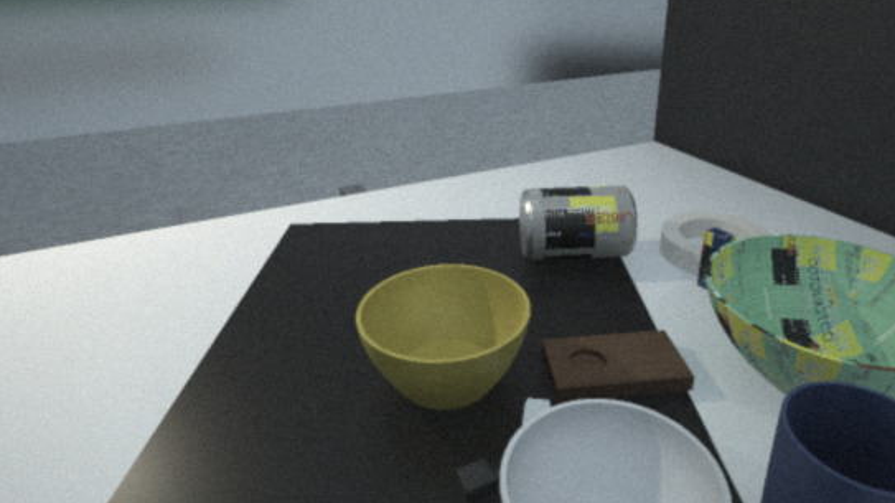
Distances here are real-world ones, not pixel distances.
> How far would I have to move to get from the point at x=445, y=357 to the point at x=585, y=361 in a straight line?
0.108 m.
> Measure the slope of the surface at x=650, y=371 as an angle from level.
2 degrees.
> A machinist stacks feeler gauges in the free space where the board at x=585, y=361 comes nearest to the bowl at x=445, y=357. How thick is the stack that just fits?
0.029 m.
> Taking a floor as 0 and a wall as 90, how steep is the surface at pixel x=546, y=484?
39 degrees.
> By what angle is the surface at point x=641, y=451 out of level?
53 degrees.
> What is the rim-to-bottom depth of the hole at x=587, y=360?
0.005 m.
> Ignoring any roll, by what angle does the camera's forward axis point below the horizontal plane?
28 degrees.
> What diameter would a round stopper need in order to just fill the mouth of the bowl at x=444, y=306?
0.117 m.
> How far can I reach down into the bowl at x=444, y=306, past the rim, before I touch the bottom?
0.055 m.
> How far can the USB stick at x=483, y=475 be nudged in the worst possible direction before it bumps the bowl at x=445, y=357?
0.045 m.
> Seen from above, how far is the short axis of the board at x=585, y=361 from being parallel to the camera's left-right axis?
89 degrees.
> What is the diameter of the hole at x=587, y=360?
0.029 m.
